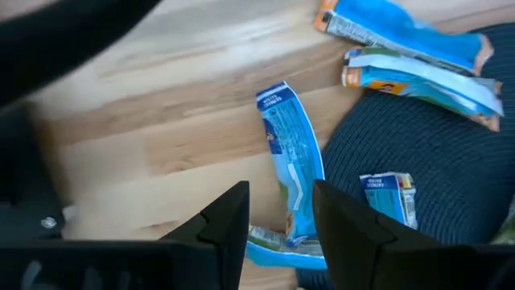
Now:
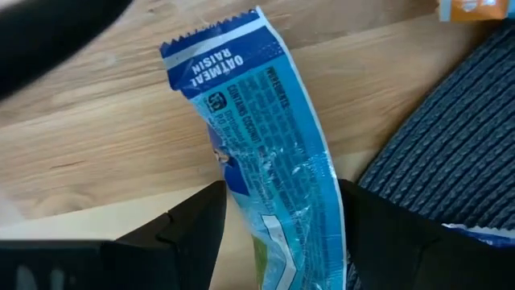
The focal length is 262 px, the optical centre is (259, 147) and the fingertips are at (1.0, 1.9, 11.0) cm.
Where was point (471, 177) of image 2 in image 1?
[371, 152]
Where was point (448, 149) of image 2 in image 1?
[359, 138]
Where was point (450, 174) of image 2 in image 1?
[362, 150]
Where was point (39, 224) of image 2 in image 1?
[158, 179]
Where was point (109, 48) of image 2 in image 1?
[215, 92]
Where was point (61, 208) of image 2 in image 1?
[172, 169]
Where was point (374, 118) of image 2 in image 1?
[327, 124]
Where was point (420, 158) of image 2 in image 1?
[348, 142]
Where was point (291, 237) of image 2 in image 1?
[300, 174]
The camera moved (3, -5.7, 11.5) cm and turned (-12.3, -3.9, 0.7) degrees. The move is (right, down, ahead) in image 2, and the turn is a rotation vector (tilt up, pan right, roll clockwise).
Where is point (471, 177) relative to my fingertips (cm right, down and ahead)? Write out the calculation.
Match in image 1: (371, 152)
Lens distortion: small
With the camera's turn undone = (371, 152) rotated by (12.3, 3.9, -0.7) degrees = (395, 93)
Shift in y = 93 - 177 = -84 px
Pixels from centre = 93 - 147 = -54 px
Depth = (focal length * move down - pixels from centre * move ahead) / shift = (262 * (-5.7) - (-54) * 11.5) / (-84) = (-1493.4 - (-621)) / (-84) = -872.4 / (-84) = 10.4 cm
Right of the camera ≈ 8.6 cm
Down from the camera ≈ 1.2 cm
Offset = (right, down, depth) - fingertips = (8.6, 1.2, 10.4) - (1.0, 1.9, 11.0) = (7.6, -0.7, -0.6) cm
Between the fingers? no
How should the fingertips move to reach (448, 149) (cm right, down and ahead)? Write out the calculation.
Match in image 1: (359, 138)
Lens distortion: small
With the camera's turn undone = (359, 138) rotated by (12.3, 3.9, -0.7) degrees = (383, 78)
Shift in y = 78 - 149 = -71 px
Pixels from centre = 78 - 147 = -69 px
Depth = (focal length * move down - pixels from centre * move ahead) / shift = (262 * (-5.7) - (-69) * 11.5) / (-71) = (-1493.4 - (-793.5)) / (-71) = -699.9 / (-71) = 9.9 cm
Right of the camera = (x - centre x) * depth / focal length = (448 - 259) * 9.9 / 262 = 7.1 cm
Down from the camera = (y - centre y) * depth / focal length = (149 - 147) * 9.9 / 262 = 0.1 cm
Offset = (right, down, depth) - fingertips = (7.1, 0.1, 9.9) - (1.0, 1.9, 11.0) = (6.1, -1.8, -1.1) cm
Between the fingers? no
